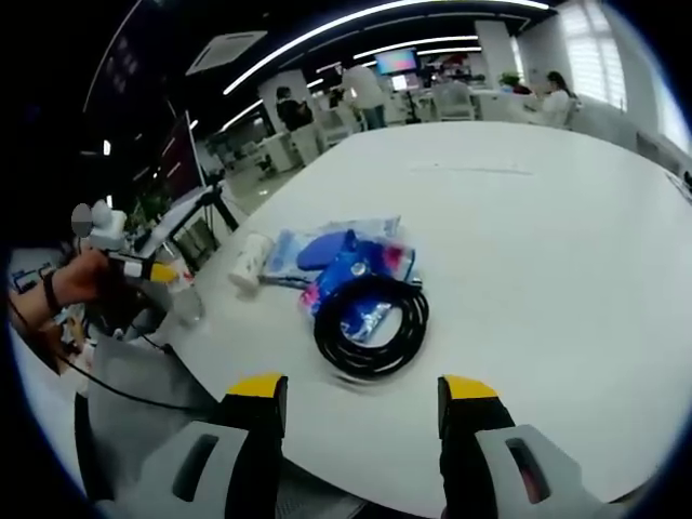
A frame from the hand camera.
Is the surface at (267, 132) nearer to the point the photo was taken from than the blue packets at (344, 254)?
no

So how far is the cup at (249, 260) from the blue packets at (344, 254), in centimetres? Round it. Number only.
15

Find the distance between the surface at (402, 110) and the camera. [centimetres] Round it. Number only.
302

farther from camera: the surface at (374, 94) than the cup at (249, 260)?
yes

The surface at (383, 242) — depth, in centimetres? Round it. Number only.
28

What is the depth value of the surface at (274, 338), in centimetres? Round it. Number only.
27

